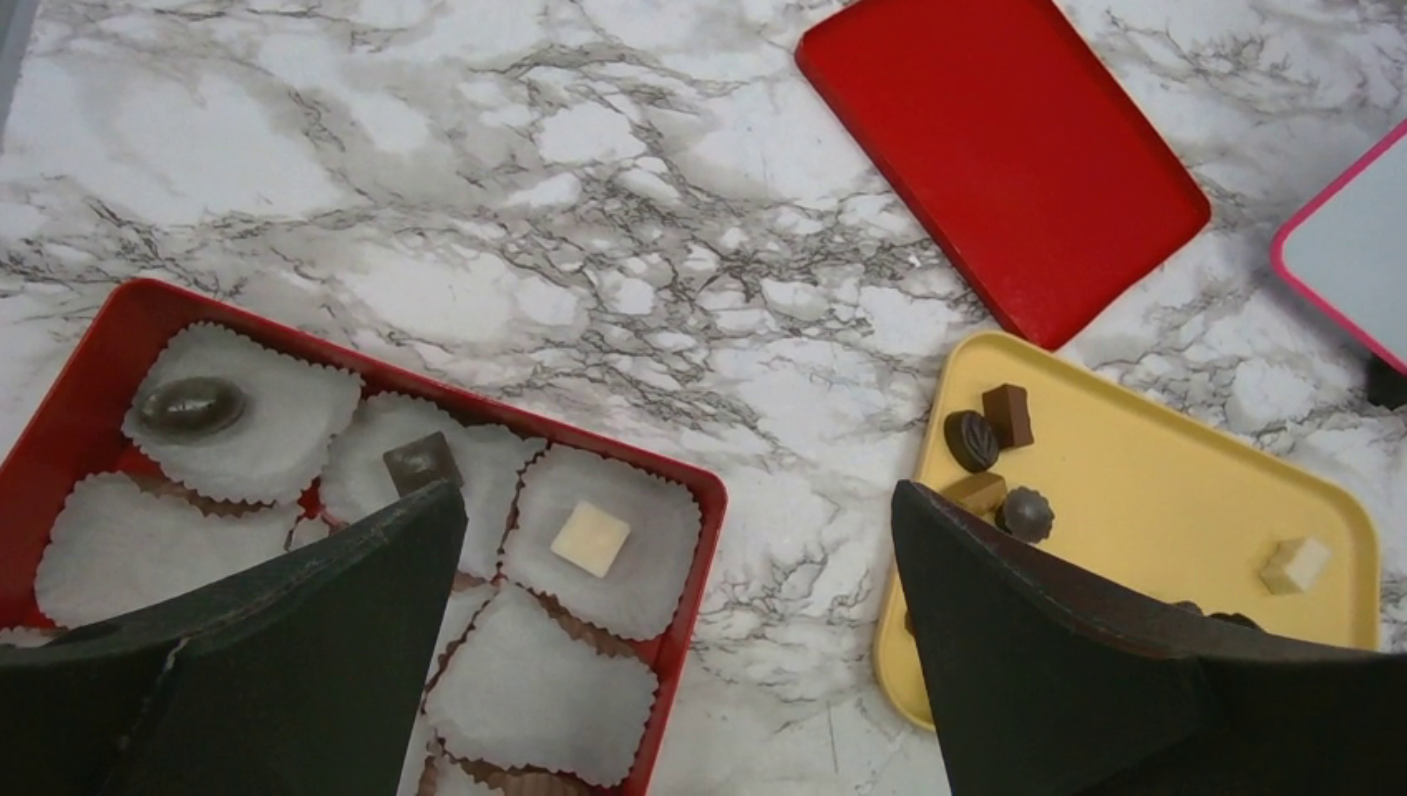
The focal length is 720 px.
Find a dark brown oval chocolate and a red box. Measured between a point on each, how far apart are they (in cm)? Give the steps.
Dark brown oval chocolate: at (969, 435), depth ≈ 38.7 cm
Red box: at (70, 446), depth ≈ 26.9 cm
Offset in the image plane ≈ 38.2 cm
Depth offset = 38.7 - 26.9 = 11.8 cm
Total distance = √(offset in the image plane² + depth offset²) = √(38.2² + 11.8²) = 40.0 cm
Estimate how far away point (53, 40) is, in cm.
34.2
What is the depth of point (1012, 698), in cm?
9.2
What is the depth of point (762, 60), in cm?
44.0
